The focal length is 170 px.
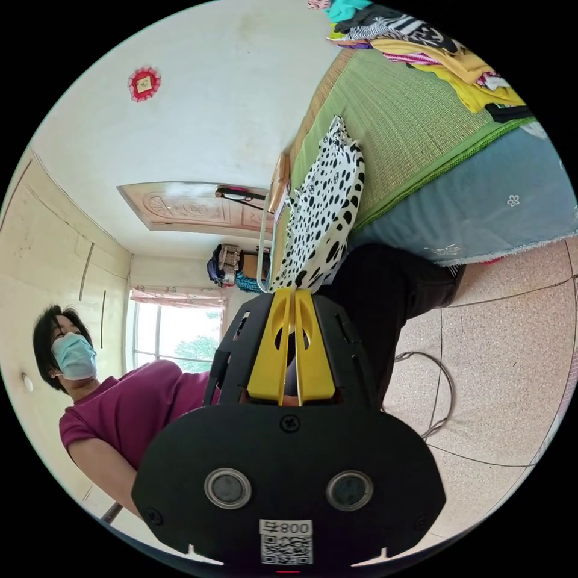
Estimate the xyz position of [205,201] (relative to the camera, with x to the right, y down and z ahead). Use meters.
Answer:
(-0.955, -1.016, 1.558)

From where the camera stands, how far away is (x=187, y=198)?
4.767 ft

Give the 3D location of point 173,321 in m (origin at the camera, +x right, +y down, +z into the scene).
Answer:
(-2.392, 0.549, 2.898)

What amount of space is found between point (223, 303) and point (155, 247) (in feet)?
5.546

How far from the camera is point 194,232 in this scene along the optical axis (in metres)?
2.097

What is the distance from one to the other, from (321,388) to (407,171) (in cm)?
28.6

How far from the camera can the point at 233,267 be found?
95.68 inches

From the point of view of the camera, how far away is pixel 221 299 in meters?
3.004

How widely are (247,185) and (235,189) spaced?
120 millimetres

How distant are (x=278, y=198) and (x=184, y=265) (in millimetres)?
2719

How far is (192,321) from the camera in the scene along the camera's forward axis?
3006 mm

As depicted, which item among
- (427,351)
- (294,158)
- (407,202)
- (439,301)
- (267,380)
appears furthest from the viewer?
(294,158)

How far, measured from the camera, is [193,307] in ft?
9.417

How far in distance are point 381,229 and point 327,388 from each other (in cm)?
29.5

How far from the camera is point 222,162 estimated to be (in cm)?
103.9

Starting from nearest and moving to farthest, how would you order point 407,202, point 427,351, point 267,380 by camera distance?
point 267,380
point 407,202
point 427,351

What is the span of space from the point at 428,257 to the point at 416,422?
75.6 centimetres

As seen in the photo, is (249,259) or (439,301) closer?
(439,301)

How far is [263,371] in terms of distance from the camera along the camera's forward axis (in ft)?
0.219

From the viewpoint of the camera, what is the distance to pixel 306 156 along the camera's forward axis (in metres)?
0.646

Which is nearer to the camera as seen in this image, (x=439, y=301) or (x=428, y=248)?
(x=428, y=248)

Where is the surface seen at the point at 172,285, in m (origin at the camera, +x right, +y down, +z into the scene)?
(-2.299, -0.170, 2.790)

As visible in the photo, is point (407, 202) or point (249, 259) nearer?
point (407, 202)
